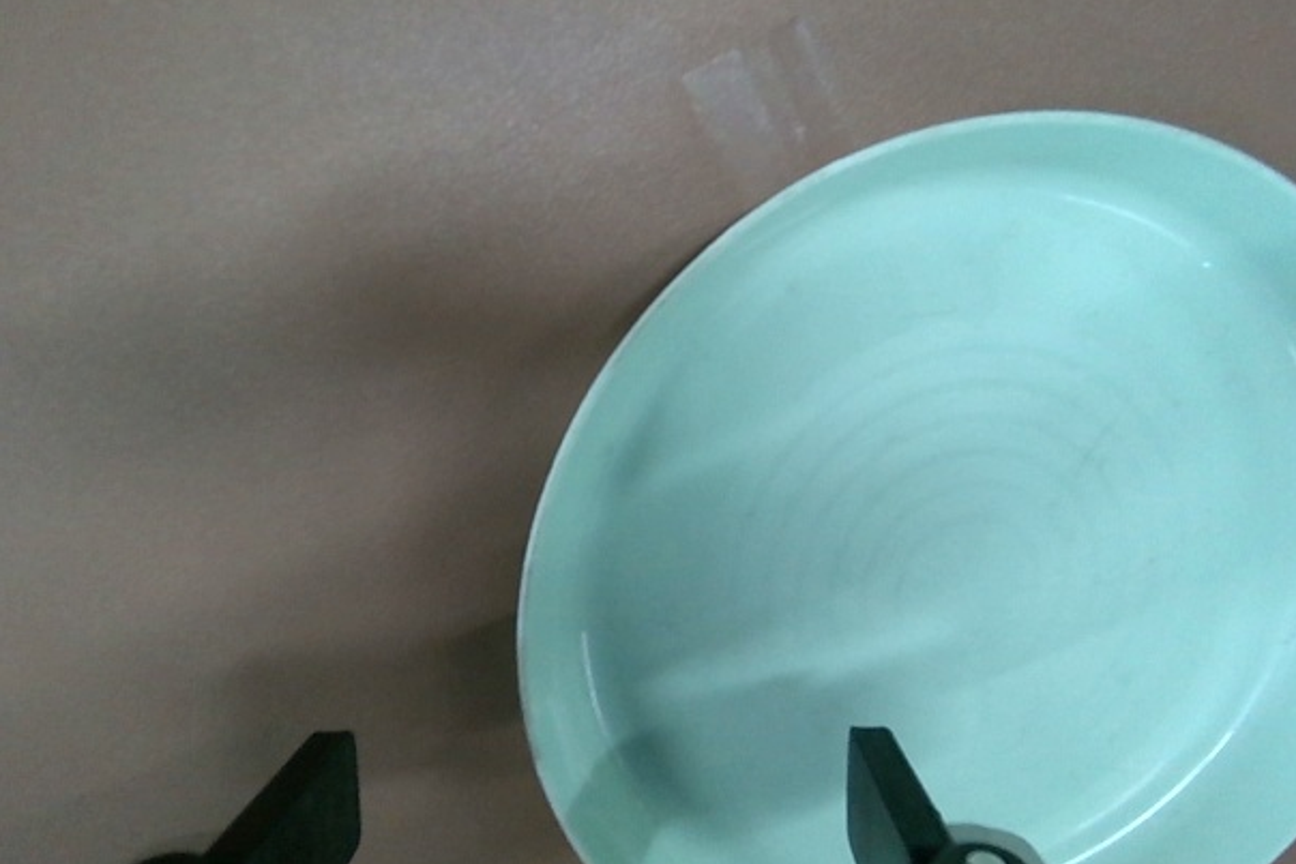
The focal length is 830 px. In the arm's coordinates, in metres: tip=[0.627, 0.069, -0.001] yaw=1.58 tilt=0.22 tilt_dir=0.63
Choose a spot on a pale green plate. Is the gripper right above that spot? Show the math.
Pale green plate: at (955, 462)
Going straight down, the gripper lands at: (602, 747)
Error right in the image ≈ 0.072 m
Error up in the image ≈ 0.053 m
Image right, in the arm's axes = (cos(yaw), sin(yaw)) = (cos(1.58), sin(1.58)) = (-0.009, 1.000)
Image up, in the arm's axes = (-sin(yaw), cos(yaw)) = (-1.000, -0.009)
Move = error right · image right + error up · image up = 0.072 · (-0.009, 1.000) + 0.053 · (-1.000, -0.009) = (-0.054, 0.072) m
Goal = tip + move = (0.627, 0.069) + (-0.054, 0.072) = (0.573, 0.141) m
Length of the move = √((-0.054)² + 0.072²) = 0.090 m
Lined up (within 0.02 m)? 0.090 ≥ 0.02, so no
